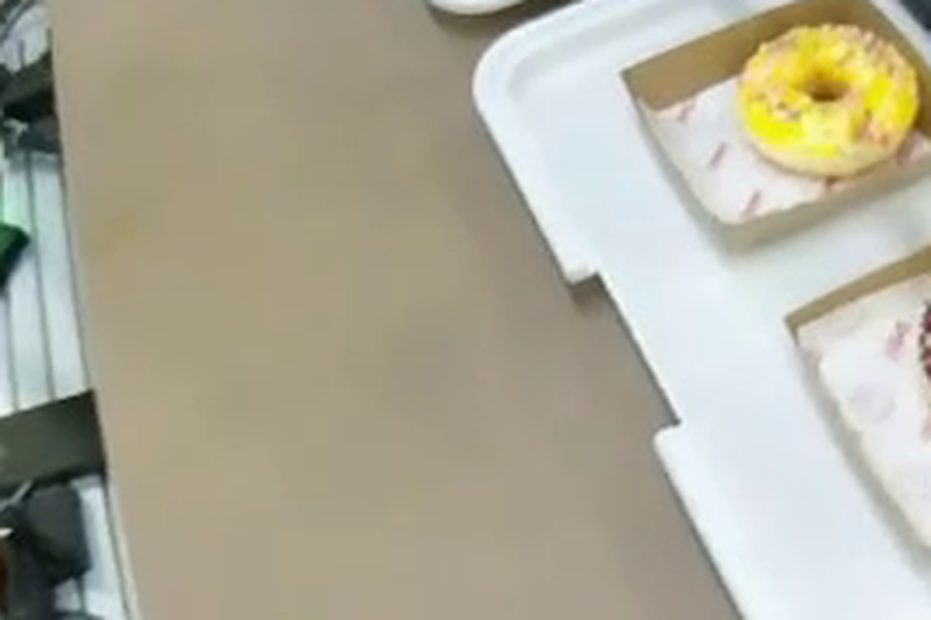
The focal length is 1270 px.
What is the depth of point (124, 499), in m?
0.606
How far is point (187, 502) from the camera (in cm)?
59.9
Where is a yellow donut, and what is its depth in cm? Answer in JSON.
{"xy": [827, 92], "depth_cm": 64.4}
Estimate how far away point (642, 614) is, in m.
0.530
